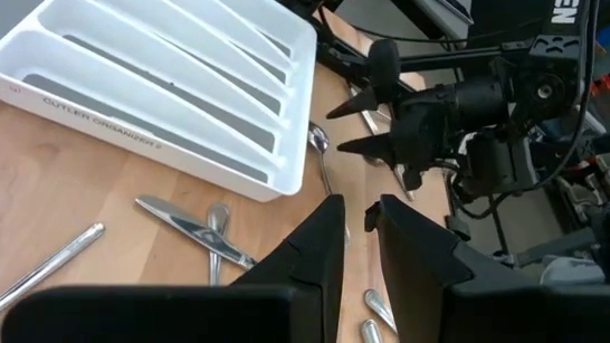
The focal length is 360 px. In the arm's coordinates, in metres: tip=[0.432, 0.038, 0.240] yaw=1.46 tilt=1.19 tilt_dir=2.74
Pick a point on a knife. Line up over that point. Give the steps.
Knife: at (158, 207)
Where the gripper would land: below the picture
Gap right in the picture ≈ -0.033 m
Gap up in the picture ≈ 0.111 m
Picture right, in the arm's axes = (cos(yaw), sin(yaw)) = (cos(1.46), sin(1.46)) = (0.111, 0.994)
Picture up, in the arm's axes = (-sin(yaw), cos(yaw)) = (-0.994, 0.111)
Move = gap right · picture right + gap up · picture up = -0.033 · (0.111, 0.994) + 0.111 · (-0.994, 0.111) = (-0.114, -0.020) m
Goal = tip + move = (0.432, 0.038) + (-0.114, -0.020) = (0.318, 0.018) m
Length of the move = √((-0.114)² + (-0.020)²) = 0.116 m
Already lined up (within 0.02 m)? 0.116 ≥ 0.02, so no
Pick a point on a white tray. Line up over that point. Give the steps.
White tray: at (158, 57)
Where the gripper would land: below the picture
Gap right in the picture ≈ -0.089 m
Gap up in the picture ≈ 0.255 m
Picture right, in the arm's axes = (cos(yaw), sin(yaw)) = (cos(1.46), sin(1.46)) = (0.111, 0.994)
Picture up, in the arm's axes = (-sin(yaw), cos(yaw)) = (-0.994, 0.111)
Move = gap right · picture right + gap up · picture up = -0.089 · (0.111, 0.994) + 0.255 · (-0.994, 0.111) = (-0.263, -0.060) m
Goal = tip + move = (0.432, 0.038) + (-0.263, -0.060) = (0.169, -0.022) m
Length of the move = √((-0.263)² + (-0.060)²) = 0.270 m
Already lined up (within 0.02 m)? 0.270 ≥ 0.02, so no
